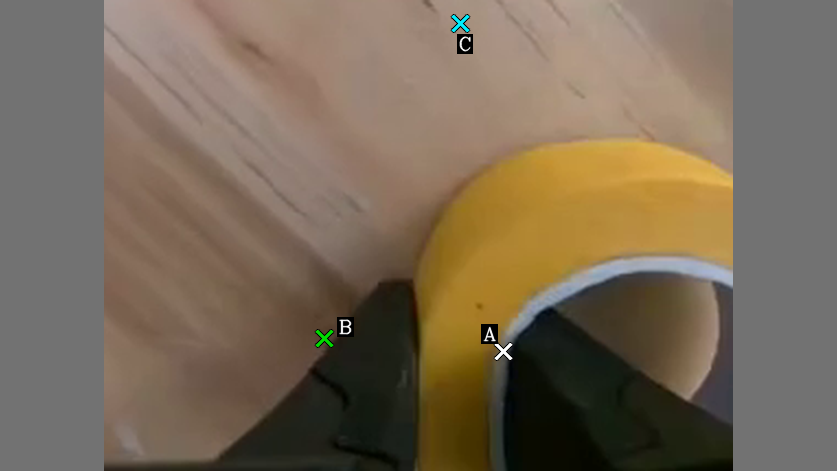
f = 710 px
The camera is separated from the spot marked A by 0.09 m.
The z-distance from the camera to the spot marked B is 0.11 m.
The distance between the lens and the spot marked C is 0.10 m.
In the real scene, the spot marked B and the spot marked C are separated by 0.05 m, point to point.
